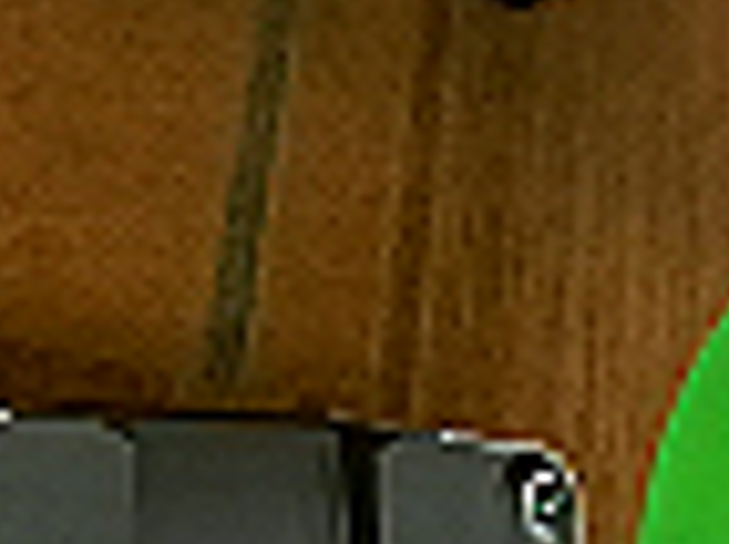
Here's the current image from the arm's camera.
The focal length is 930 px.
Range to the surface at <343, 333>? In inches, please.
Somewhere near 42.1 inches.
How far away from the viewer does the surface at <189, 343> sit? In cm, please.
It's 96.6 centimetres away.
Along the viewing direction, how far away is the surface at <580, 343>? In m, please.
Somewhere near 1.278 metres.
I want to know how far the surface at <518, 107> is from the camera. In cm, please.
Approximately 127.4 centimetres.
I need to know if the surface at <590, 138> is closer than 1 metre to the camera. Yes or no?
no
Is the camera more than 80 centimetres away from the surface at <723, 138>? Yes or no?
yes
